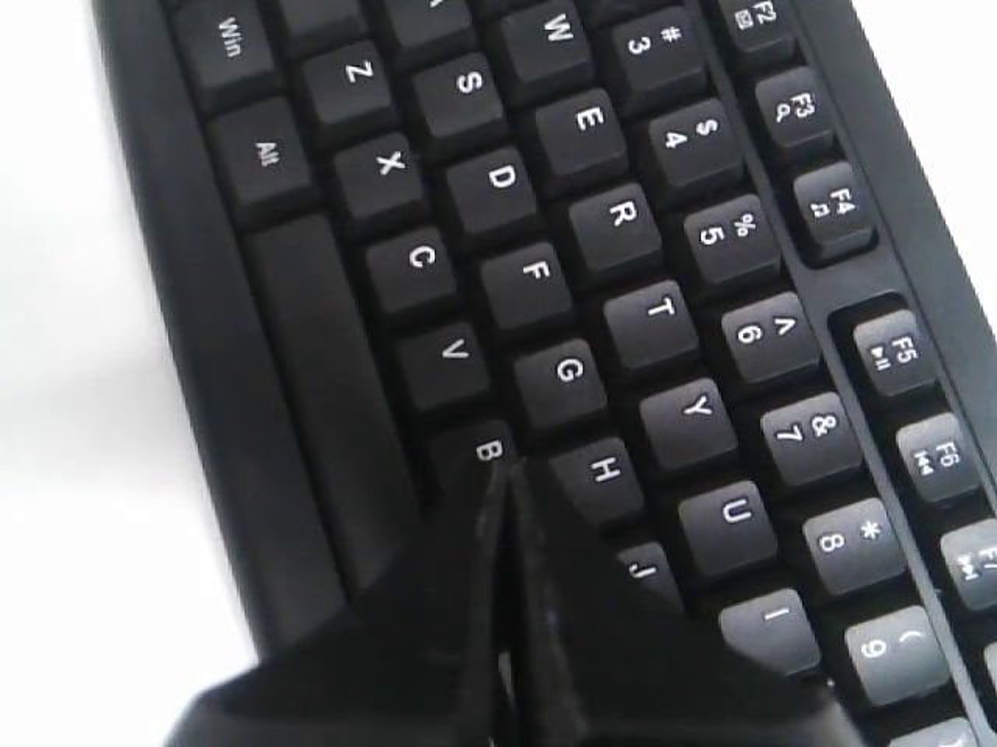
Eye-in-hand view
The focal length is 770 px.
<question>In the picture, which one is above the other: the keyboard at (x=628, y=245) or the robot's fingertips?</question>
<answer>the keyboard at (x=628, y=245)</answer>
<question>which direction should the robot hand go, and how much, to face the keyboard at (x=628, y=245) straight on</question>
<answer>2.3 centimetres to the right, 4.1 centimetres up</answer>
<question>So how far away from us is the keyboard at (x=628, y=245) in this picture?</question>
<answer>13.9 centimetres</answer>
